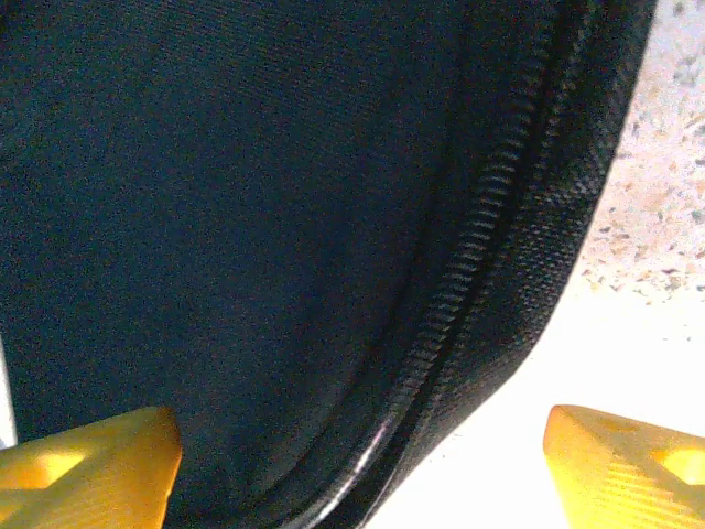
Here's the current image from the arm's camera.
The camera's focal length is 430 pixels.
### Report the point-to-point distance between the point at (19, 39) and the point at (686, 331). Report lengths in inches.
Approx. 10.5 in

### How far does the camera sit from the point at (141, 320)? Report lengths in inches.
Approx. 6.4 in

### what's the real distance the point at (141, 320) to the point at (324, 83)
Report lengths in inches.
Approx. 4.3 in

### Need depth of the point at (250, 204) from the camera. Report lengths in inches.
Approx. 5.5 in

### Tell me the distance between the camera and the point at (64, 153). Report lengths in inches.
Approx. 7.1 in

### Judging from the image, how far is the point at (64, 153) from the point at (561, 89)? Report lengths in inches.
Approx. 7.4 in

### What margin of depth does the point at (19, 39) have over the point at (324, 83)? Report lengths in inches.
Approx. 2.2 in

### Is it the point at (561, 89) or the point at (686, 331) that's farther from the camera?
The point at (686, 331)

